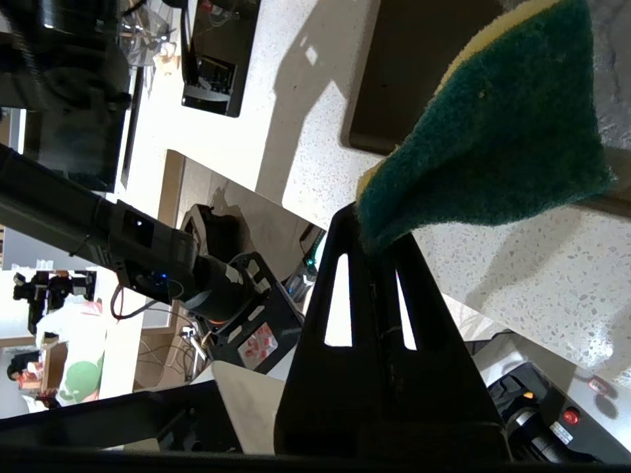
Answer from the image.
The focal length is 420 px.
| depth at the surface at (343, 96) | 50 cm. |
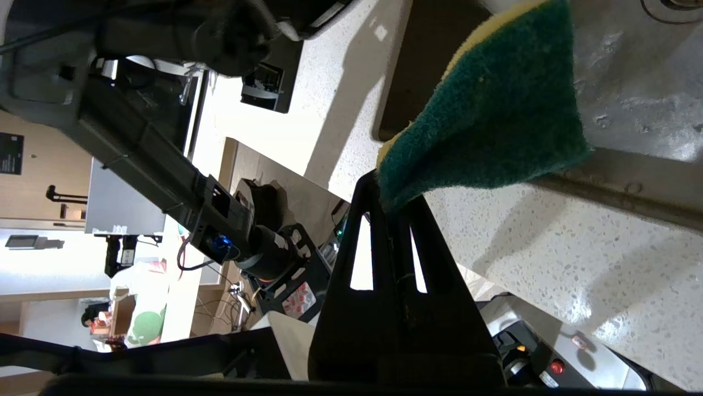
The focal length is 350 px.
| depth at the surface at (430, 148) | 10 cm. |
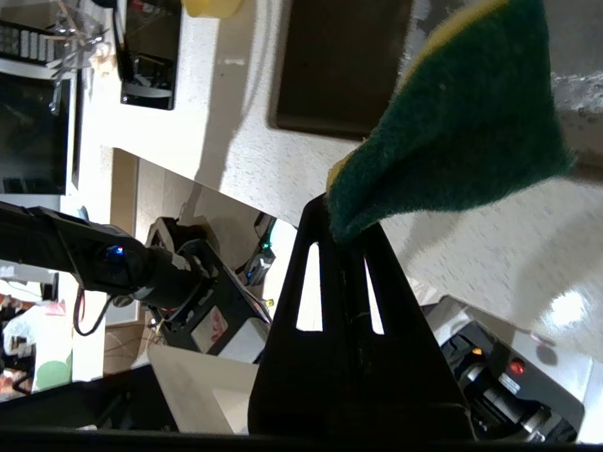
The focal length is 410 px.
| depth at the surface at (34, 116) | 116 cm. |
